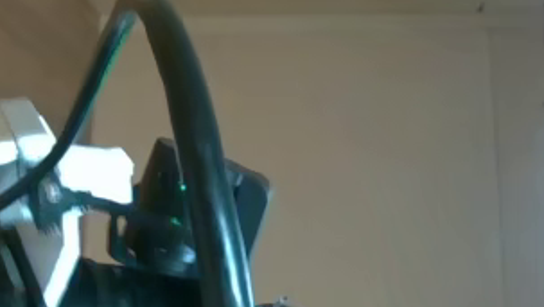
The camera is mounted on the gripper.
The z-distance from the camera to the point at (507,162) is 91 cm.
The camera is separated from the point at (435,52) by 95 cm.
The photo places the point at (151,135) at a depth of 96 cm.
